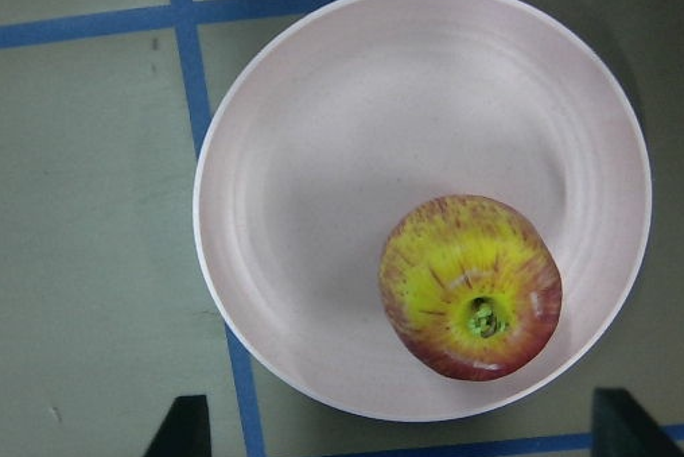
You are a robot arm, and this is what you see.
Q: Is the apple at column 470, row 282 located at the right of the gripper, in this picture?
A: yes
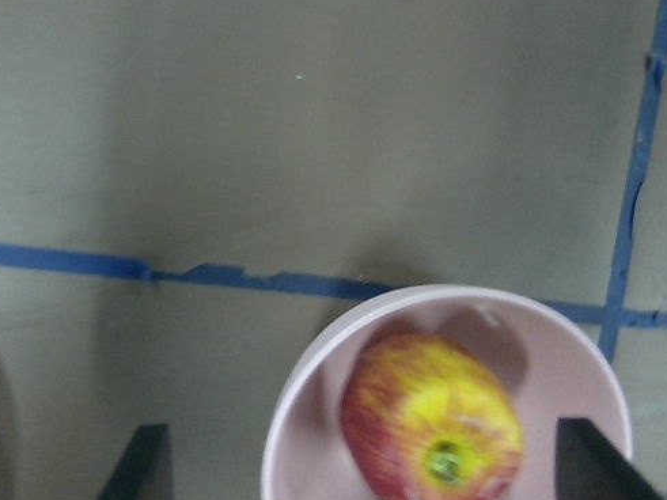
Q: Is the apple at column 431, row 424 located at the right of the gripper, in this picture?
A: yes
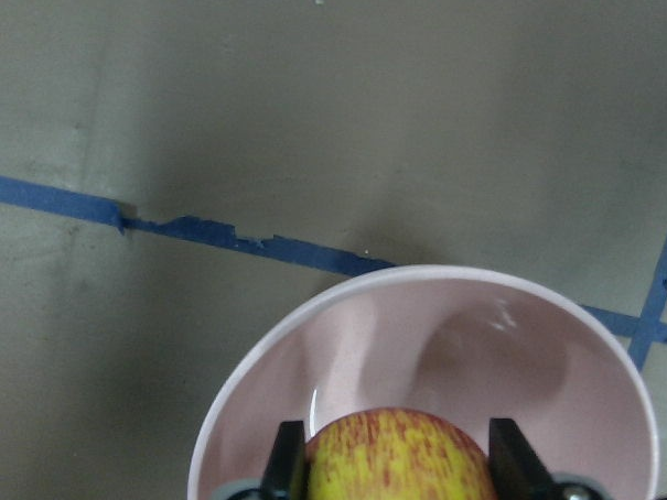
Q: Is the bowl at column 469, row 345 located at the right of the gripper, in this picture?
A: yes
